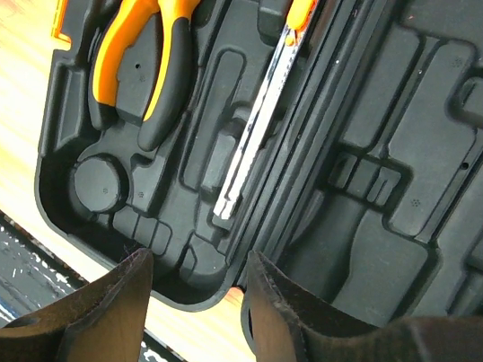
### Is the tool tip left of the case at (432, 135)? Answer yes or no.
Yes

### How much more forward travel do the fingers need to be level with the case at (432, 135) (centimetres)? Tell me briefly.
Looks like 3.6 cm.

